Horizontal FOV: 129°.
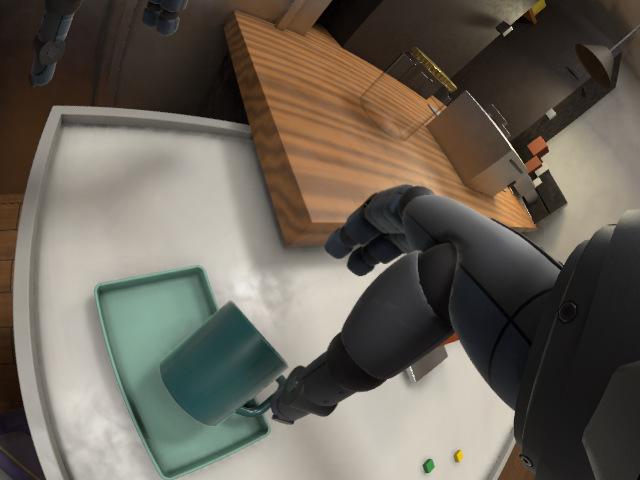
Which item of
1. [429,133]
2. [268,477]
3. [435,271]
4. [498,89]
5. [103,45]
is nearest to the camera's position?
[435,271]

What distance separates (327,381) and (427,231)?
0.193ft

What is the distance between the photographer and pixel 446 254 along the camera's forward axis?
6.8 cm

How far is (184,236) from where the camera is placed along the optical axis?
36.0cm

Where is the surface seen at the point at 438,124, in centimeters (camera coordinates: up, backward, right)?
(45.4, -99.1, 46.6)

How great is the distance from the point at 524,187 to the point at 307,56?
1964mm

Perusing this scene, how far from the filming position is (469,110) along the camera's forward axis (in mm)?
885

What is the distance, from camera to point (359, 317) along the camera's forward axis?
7.9cm

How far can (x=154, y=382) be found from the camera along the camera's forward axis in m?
0.25

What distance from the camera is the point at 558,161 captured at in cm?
213.7

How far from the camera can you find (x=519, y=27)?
5.394ft

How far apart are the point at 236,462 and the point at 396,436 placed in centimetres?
27.3

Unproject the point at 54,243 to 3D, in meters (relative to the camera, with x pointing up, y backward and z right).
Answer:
(-0.004, -0.239, -0.322)

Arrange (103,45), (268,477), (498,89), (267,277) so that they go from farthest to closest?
1. (498,89)
2. (103,45)
3. (267,277)
4. (268,477)

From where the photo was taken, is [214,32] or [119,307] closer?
[119,307]

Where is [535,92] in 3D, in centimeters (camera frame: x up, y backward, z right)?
(125.1, -169.9, 182.8)

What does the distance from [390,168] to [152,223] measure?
1.580 ft

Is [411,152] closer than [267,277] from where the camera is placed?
No

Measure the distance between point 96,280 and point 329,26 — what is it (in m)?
1.30

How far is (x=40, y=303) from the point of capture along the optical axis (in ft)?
0.66

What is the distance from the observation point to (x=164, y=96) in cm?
80.9

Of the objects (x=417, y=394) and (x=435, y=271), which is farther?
(x=417, y=394)

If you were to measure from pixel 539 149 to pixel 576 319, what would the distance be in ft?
8.12
